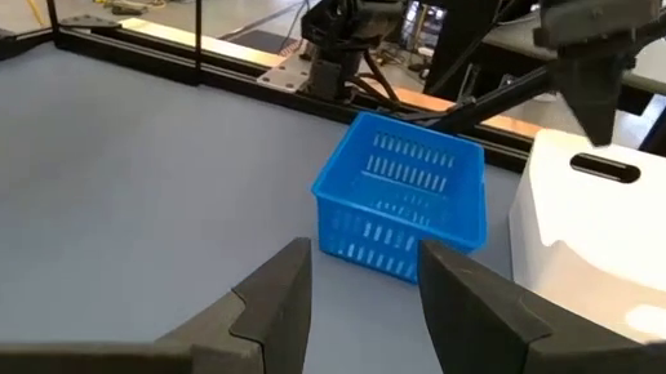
[request] Which of these two is further from the camera: point [225, 339], point [327, 312]?
[reply] Point [327, 312] is more distant.
[request] Which of these two is further from the camera: point [536, 311], point [611, 290]?
[reply] Point [611, 290] is more distant.
[request] Which of these two is further from the camera: point [181, 230], point [16, 74]?
[reply] Point [16, 74] is more distant.
[request] Let me know the depth of point [9, 320]. A rough figure will do.
[reply] About 22 centimetres from the camera.
[request] how far apart point [327, 312] and point [181, 230]
A rough figure will do.
[reply] roughly 12 centimetres
[request] Distance, point [16, 74] to point [536, 311]? A rough figure will do.
[reply] About 57 centimetres apart.
